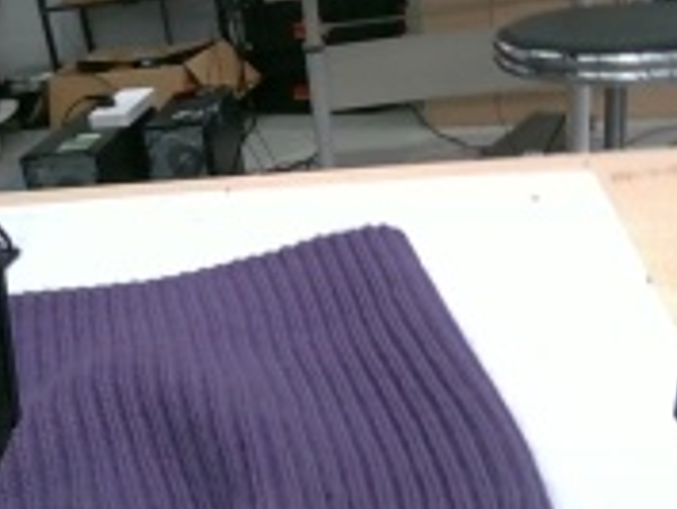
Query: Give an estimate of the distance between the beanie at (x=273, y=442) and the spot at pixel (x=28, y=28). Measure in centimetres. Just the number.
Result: 349.1
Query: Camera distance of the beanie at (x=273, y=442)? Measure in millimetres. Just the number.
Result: 212
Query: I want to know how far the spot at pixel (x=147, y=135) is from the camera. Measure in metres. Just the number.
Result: 1.812
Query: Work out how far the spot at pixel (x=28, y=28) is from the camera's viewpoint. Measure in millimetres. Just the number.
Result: 3315
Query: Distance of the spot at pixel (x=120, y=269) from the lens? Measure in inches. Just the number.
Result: 15.4
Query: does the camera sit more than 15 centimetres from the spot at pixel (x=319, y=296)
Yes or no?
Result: yes
